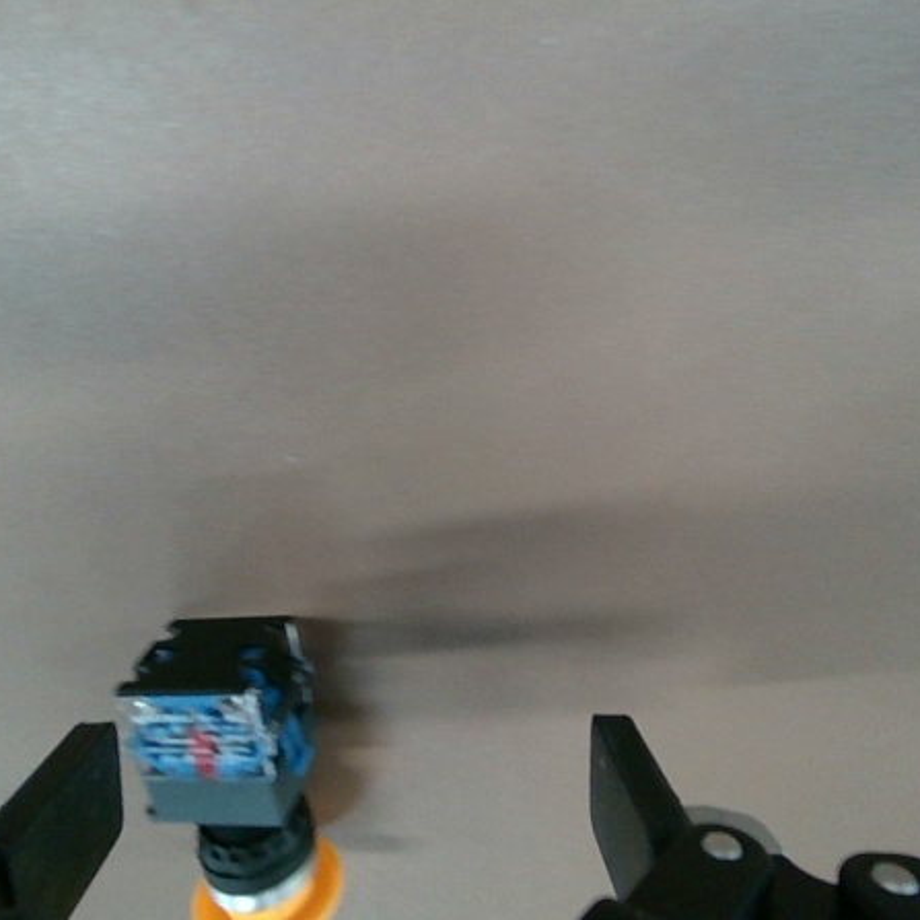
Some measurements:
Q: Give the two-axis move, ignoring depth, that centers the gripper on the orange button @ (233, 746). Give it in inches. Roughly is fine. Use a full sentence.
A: For a straight-on approach to the orange button @ (233, 746), shift the end effector 1 inch to the left and 0 inches down.
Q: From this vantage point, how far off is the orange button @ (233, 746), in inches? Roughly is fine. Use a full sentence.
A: The estimated depth of the orange button @ (233, 746) from the camera is 6 inches.
